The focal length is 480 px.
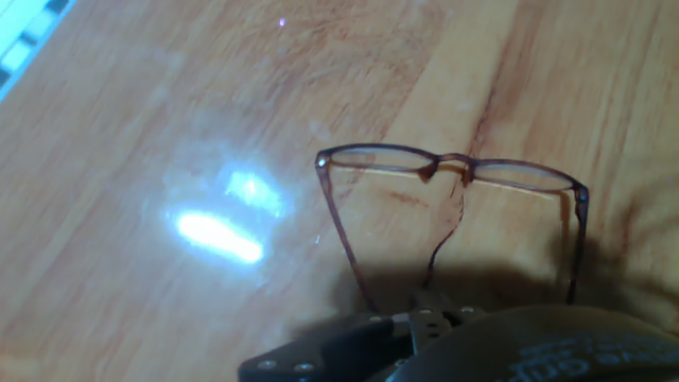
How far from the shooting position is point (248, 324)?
0.230 metres

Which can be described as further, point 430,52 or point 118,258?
point 430,52

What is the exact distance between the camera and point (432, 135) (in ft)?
0.824

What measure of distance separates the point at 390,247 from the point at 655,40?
0.631 feet

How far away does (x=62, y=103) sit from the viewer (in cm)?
23.3

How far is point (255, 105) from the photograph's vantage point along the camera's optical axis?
0.795 feet

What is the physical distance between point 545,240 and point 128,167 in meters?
0.213

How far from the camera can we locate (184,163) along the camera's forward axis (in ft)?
0.771

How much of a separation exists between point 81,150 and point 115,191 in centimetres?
2.6

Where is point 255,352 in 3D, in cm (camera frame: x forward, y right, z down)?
(22.9, -4.3, 7.6)

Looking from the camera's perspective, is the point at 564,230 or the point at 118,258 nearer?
the point at 118,258

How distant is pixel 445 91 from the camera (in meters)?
0.254

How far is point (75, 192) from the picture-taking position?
0.228 meters

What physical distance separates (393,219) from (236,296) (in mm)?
86

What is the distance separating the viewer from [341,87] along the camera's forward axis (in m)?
0.248

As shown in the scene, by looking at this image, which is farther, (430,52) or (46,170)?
(430,52)

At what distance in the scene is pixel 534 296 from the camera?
0.248m

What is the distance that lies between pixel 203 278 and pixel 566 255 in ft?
0.607

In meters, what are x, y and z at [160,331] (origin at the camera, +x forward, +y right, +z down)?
(0.225, -0.087, 0.065)

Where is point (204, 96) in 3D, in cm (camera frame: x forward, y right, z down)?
(24.0, -7.1, -4.8)

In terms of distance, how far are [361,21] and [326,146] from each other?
7.0cm
